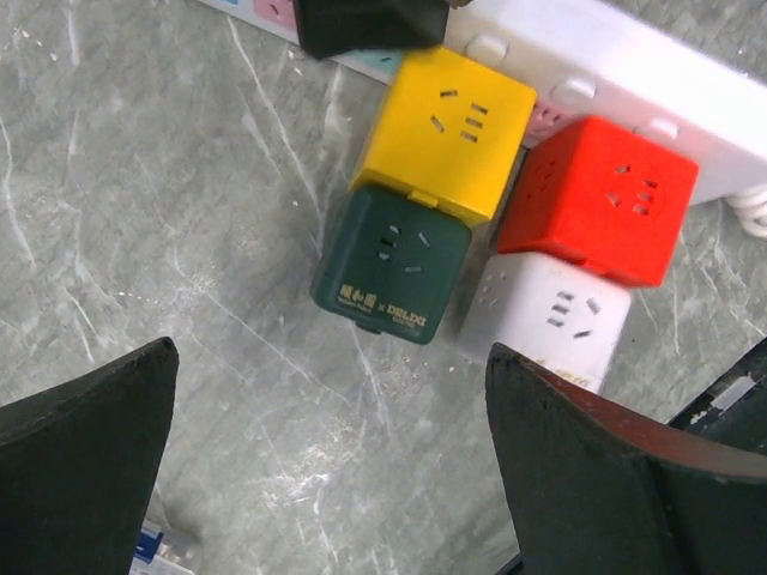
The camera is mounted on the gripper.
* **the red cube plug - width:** 0.07 meters
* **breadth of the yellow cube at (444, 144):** 0.06 meters
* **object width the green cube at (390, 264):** 0.06 meters
